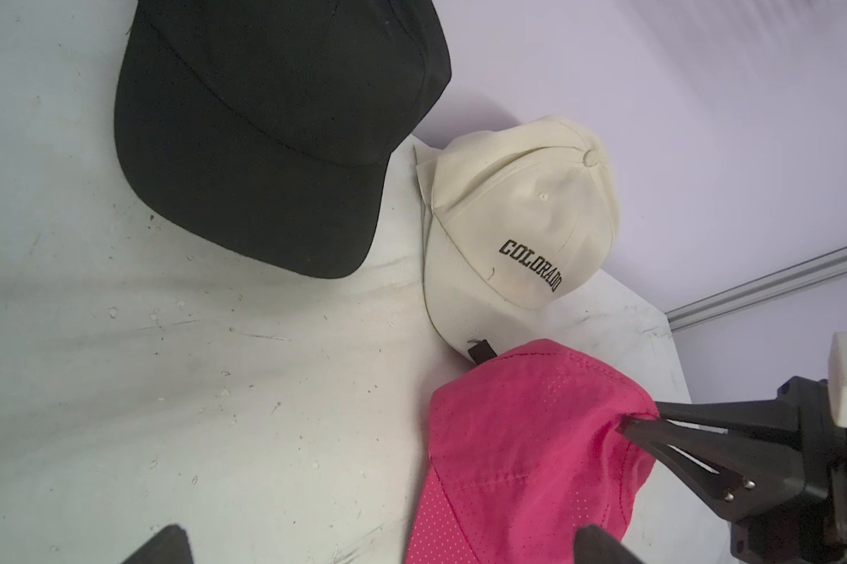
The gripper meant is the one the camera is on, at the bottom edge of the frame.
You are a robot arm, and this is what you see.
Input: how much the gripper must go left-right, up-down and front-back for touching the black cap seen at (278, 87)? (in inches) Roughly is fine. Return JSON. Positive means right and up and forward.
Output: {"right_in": -3, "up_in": 4, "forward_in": 8}
